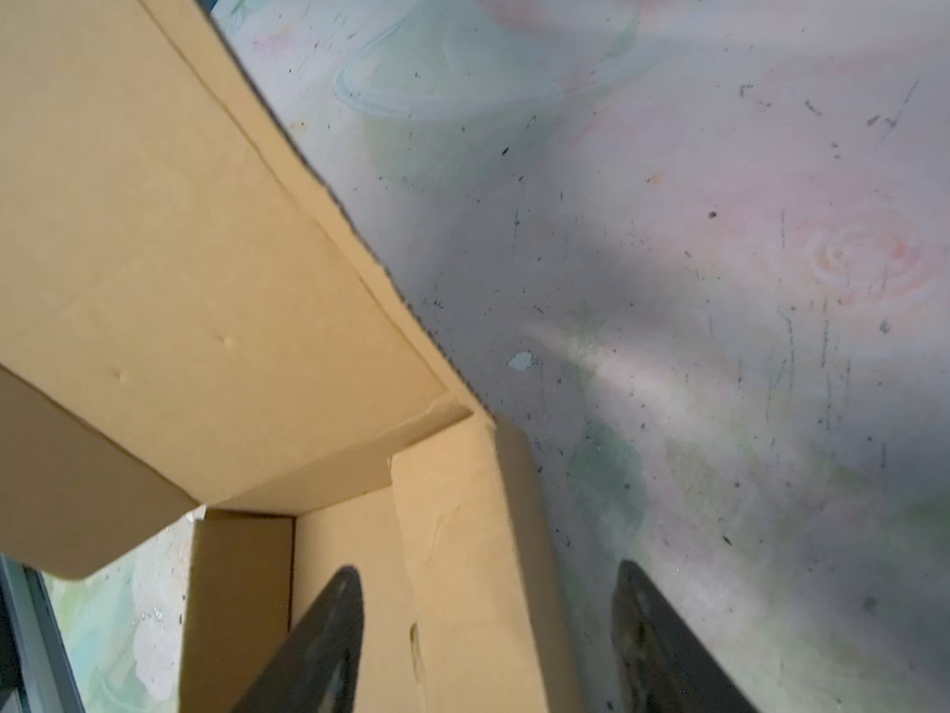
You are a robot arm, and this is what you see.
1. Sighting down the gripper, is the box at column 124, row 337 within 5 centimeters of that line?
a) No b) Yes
a)
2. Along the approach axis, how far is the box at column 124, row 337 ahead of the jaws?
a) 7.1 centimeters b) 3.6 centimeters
a)
